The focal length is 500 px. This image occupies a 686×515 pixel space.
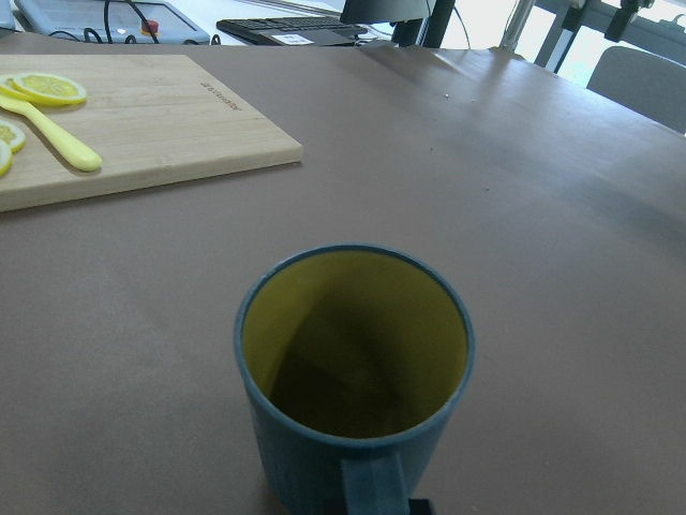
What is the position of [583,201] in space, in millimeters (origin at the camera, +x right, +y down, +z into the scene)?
(302, -75, 628)

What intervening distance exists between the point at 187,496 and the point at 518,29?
53.11 inches

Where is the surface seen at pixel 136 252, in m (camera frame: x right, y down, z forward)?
(-0.141, -0.005, 0.339)

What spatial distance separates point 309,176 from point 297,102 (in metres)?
0.191

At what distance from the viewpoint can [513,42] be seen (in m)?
1.283

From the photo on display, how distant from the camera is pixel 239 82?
63.6 centimetres

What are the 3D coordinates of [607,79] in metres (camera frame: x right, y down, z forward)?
(1.083, -0.741, 2.042)

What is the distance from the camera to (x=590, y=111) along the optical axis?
3.363ft

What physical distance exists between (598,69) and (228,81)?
1.935m

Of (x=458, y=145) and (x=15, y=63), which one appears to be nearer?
(x=15, y=63)

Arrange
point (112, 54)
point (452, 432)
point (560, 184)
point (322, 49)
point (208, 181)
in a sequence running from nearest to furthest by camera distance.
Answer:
point (452, 432) → point (208, 181) → point (112, 54) → point (560, 184) → point (322, 49)

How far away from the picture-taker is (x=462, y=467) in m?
0.272

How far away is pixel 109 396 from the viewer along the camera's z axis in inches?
9.88

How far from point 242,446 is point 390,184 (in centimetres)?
34.0

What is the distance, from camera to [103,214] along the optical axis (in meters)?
0.361

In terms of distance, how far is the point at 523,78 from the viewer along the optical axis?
1.096 metres

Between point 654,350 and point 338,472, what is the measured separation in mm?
365

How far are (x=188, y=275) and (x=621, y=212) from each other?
545 millimetres

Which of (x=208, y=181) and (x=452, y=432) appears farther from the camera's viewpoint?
(x=208, y=181)

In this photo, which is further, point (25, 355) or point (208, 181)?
point (208, 181)

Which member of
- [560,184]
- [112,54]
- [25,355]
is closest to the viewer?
[25,355]

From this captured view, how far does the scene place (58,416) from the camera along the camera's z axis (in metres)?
0.236

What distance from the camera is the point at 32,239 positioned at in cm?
32.2
